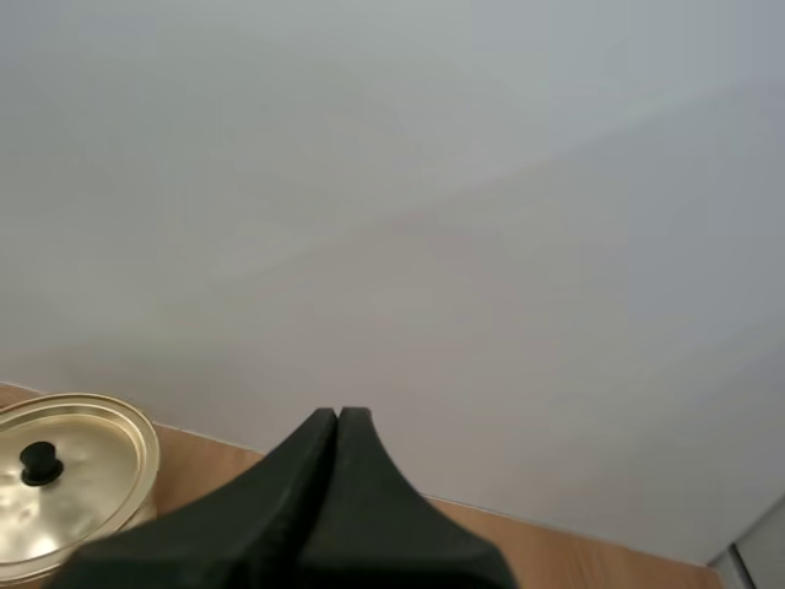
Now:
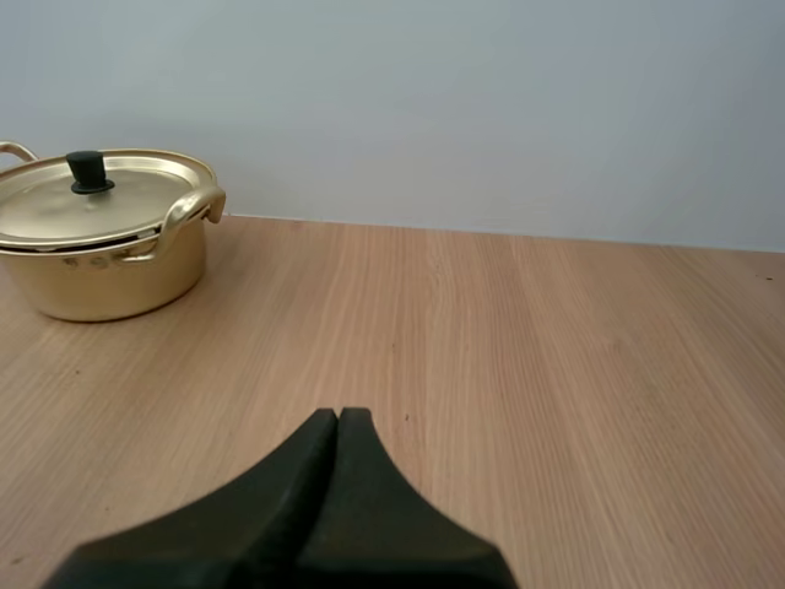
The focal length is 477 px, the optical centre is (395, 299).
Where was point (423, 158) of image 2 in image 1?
hidden
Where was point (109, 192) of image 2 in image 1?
[58, 479]
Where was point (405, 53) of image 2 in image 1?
[351, 363]
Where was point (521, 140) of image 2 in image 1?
[446, 437]
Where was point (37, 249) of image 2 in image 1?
out of view
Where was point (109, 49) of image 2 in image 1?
[90, 305]
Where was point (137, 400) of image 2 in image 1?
out of view
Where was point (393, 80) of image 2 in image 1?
[338, 377]
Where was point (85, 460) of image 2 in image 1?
out of view
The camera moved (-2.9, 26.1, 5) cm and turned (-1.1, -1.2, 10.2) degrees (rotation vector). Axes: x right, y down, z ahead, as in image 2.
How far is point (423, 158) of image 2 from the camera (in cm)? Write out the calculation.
In image 1: hidden, so can't triangulate
Estimated depth ≈ 44.3 cm
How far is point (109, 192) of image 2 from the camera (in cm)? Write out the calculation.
In image 1: (58, 479)
Lens distortion: small
Without the rotation = (58, 479) rotated by (1.1, 1.2, -10.2) degrees = (111, 521)
Disparity in y = 521 - 192 = 329 px
Pixels from centre = 521 - 299 = 222 px
Depth = (focal length × move down - pixels from centre × move ahead) / disparity = (477 × 26.1 - 222 × 5) / 329 = (12449.7 - 1110) / 329 = 11339.7 / 329 = 34.5 cm
